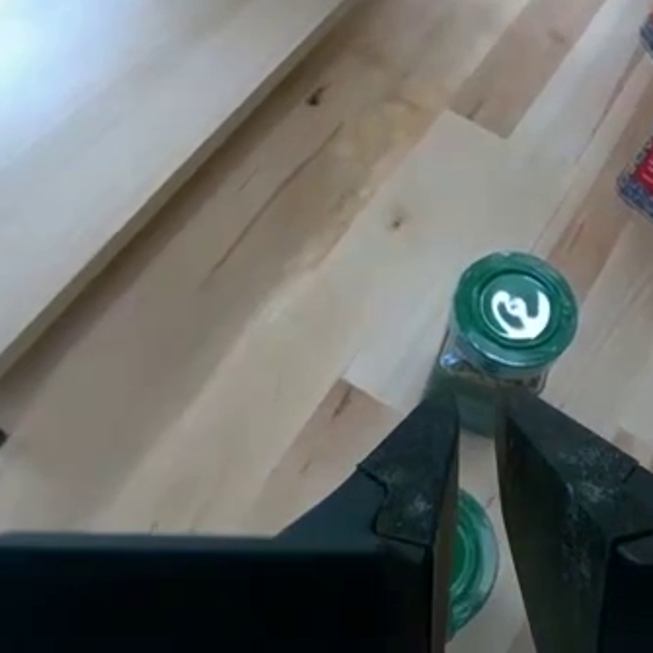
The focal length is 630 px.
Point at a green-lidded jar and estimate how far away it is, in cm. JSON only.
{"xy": [515, 305], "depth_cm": 22.2}
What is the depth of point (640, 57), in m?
0.43
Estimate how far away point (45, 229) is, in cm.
29.1
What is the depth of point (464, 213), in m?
0.36
